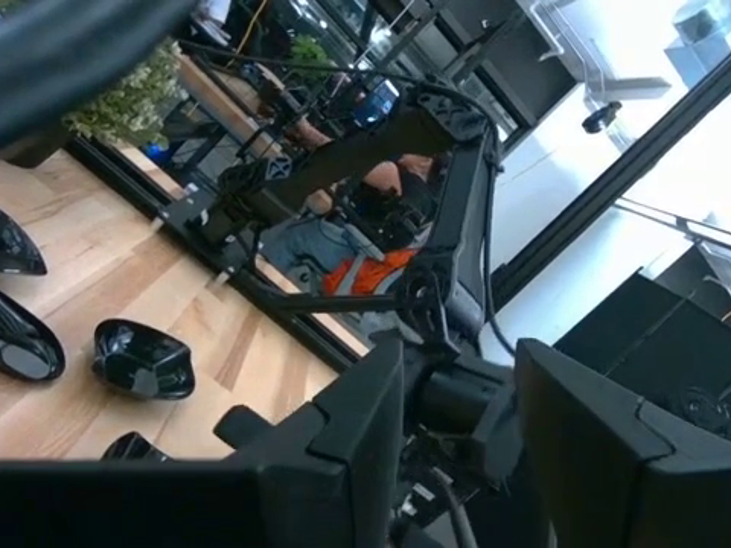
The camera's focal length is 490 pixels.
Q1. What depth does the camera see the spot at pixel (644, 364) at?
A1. The camera is 91.2 in from the spot at pixel (644, 364).

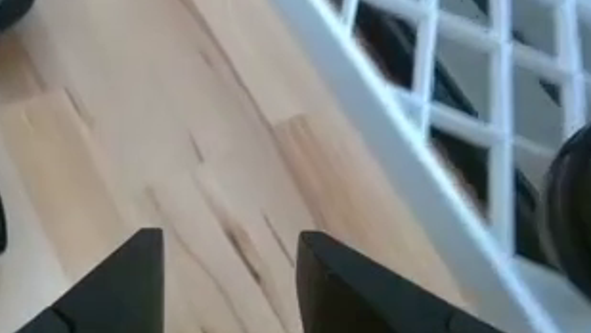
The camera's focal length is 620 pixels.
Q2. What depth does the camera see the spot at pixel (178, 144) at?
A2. The camera is 12.1 in from the spot at pixel (178, 144).

